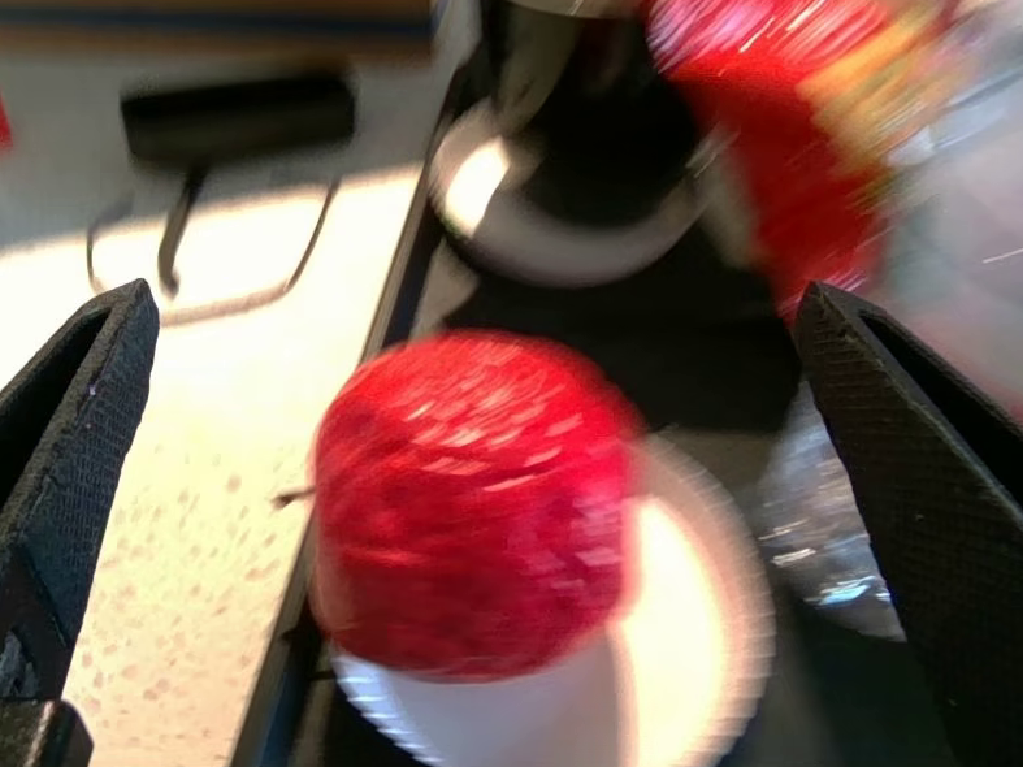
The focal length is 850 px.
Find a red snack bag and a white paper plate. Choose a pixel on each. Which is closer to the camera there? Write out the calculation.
Red snack bag: pixel (475, 437), depth ≈ 18.0 cm
White paper plate: pixel (636, 707), depth ≈ 21.0 cm
Comparison: 18.0 < 21.0
Closer: red snack bag
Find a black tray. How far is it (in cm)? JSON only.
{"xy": [839, 714], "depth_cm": 21.5}
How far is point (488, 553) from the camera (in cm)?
17.0
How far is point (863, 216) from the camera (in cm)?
25.1
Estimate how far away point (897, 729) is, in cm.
21.1
